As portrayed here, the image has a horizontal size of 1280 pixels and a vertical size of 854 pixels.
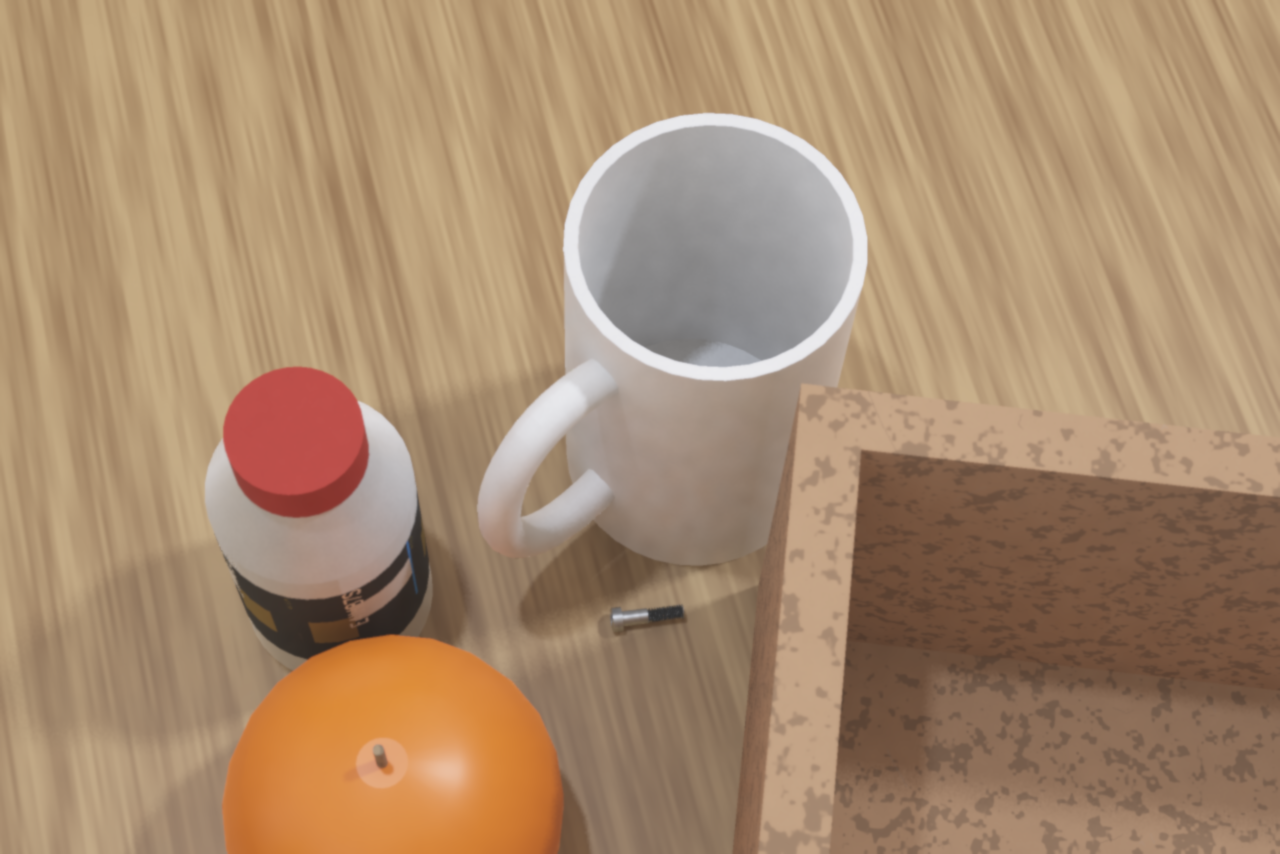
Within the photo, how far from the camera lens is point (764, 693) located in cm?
46.4

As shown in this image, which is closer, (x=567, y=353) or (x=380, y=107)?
(x=567, y=353)

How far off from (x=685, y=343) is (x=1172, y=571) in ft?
0.507

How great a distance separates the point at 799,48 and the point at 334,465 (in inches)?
9.10

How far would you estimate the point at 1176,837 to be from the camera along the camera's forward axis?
1.767 feet

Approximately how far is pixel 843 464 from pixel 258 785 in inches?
5.72

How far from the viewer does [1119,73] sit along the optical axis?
2.076ft

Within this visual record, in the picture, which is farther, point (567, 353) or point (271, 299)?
point (271, 299)

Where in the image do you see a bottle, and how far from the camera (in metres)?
(317, 516), 0.478 metres

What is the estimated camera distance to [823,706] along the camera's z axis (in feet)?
1.405

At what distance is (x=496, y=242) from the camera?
605 millimetres

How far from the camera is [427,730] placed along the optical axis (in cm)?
47.6

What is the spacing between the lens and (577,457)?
0.552 meters

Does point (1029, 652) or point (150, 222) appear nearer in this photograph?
point (1029, 652)

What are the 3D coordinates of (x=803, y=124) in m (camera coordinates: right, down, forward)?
(0.046, -0.085, 0.623)

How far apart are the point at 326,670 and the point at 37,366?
150mm

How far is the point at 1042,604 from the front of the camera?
0.519 meters

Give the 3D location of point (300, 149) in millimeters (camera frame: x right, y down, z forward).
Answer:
(-95, -77, 616)
